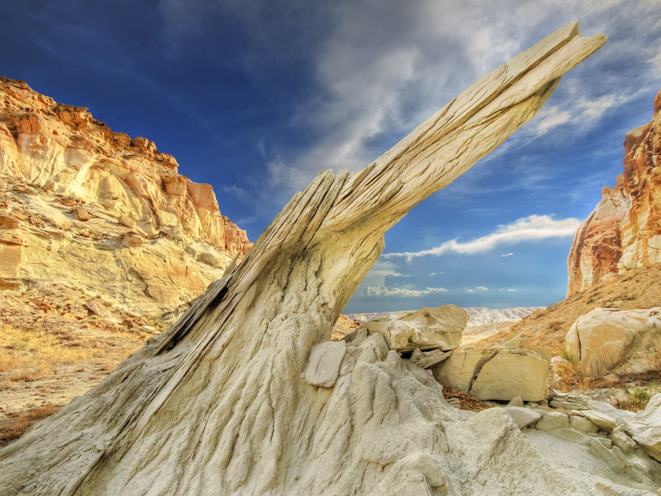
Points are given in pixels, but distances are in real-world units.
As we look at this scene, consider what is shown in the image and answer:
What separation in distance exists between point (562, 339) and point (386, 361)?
1928cm

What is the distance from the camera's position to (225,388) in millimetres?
4462

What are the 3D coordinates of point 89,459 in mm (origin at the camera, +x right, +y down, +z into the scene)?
(-2893, 2533, 3793)

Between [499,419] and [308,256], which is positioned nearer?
[499,419]

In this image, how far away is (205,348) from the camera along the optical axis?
15.3 ft

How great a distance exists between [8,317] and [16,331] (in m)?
1.46

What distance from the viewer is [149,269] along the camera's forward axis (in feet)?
83.9

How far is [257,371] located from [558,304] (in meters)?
33.4

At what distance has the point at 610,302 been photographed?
21.7m

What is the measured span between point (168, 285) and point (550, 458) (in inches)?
1086

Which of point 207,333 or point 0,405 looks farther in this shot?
point 0,405

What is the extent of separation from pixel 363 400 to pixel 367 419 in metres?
0.21

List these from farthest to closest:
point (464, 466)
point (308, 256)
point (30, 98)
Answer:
point (30, 98) → point (308, 256) → point (464, 466)

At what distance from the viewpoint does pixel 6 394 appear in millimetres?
8231

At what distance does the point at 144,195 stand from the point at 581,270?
5288 cm

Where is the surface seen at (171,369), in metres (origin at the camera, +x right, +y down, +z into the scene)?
(-2.37, 1.82, 4.73)

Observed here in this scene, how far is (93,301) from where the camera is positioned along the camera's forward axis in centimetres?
2086

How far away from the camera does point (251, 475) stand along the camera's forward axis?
11.7ft

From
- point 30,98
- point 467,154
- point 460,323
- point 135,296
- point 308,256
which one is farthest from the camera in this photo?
point 30,98

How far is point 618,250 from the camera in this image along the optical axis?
36297 millimetres

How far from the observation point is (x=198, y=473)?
12.0 feet

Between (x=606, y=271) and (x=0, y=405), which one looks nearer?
(x=0, y=405)

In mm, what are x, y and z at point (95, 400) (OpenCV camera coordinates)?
(-3653, 2371, 4926)
